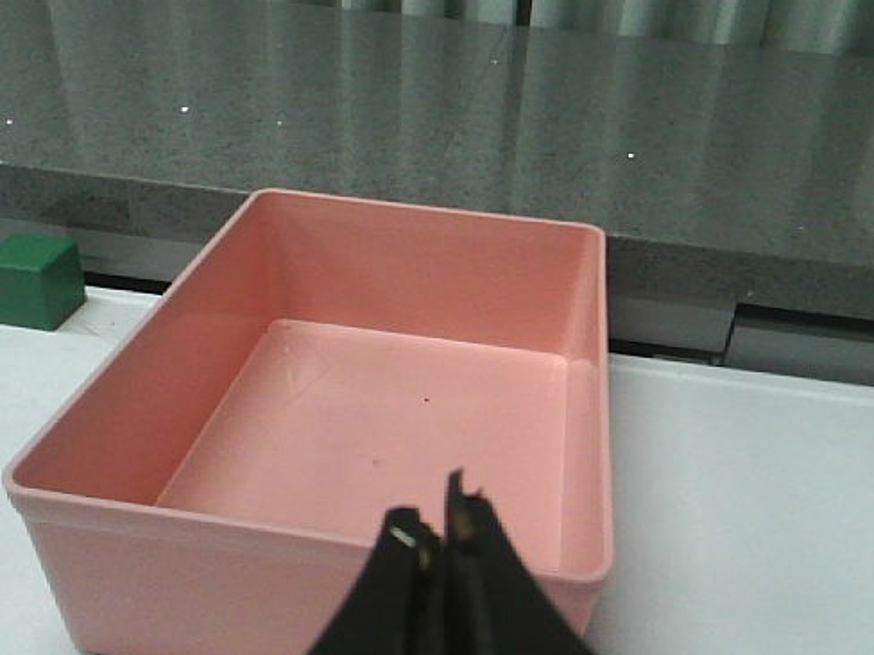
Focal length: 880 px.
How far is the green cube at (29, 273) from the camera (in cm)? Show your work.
Physical size ≈ 7.2 cm
Endpoints: (22, 233), (40, 328)
Size in the image = sqrt((40 - 22)^2 + (328 - 233)^2) = 97 px
Depth = focal length * physical size / size in the image = 880 * 7.2 / 97 = 65.3 cm
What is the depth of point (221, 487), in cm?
49.0
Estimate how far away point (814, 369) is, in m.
0.630
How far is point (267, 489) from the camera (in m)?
0.491
